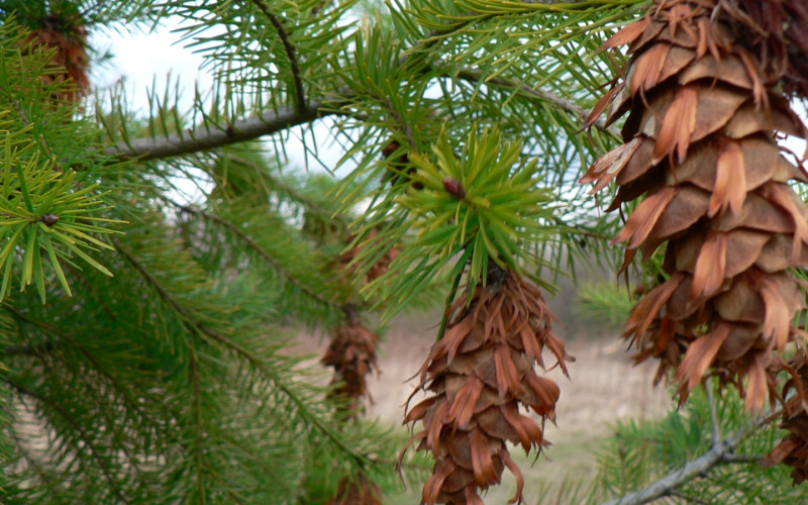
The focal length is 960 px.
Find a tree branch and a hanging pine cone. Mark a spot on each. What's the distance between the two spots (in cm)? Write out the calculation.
Tree branch: at (217, 134), depth ≈ 48.0 cm
Hanging pine cone: at (351, 363), depth ≈ 73.0 cm
Gap in the image plane ≈ 15.3 cm
Depth gap = 73.0 − 48.0 = 25.0 cm
Distance = √(gap in the image plane² + depth gap²) = √(15.3² + 25.0²) = 29.3 cm
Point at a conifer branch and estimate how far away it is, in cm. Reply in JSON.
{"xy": [239, 352], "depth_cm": 57.5}
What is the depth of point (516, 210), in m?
0.369
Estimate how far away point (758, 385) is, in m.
0.313
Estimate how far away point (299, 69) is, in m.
0.441
